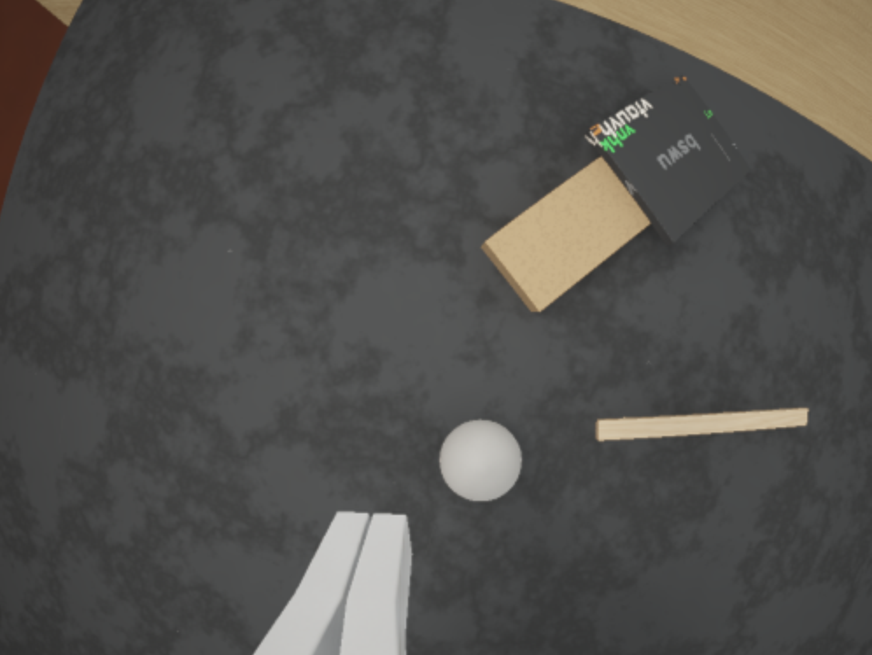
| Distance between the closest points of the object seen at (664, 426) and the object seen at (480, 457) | 4.8 cm |
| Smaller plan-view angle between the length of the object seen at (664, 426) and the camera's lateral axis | 1 degree |
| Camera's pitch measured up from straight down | 2 degrees |
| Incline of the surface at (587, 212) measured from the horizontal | 0 degrees |
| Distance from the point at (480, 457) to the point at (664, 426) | 11.3 cm |
